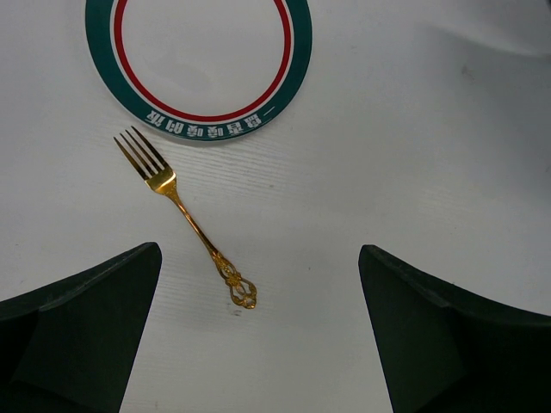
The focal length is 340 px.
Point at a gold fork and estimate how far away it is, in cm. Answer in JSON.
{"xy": [159, 176], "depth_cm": 31.4}
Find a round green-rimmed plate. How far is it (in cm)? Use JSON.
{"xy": [203, 69], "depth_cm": 31.7}
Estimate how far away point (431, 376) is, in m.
0.084
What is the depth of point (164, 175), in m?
0.315
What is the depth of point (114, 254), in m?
0.312
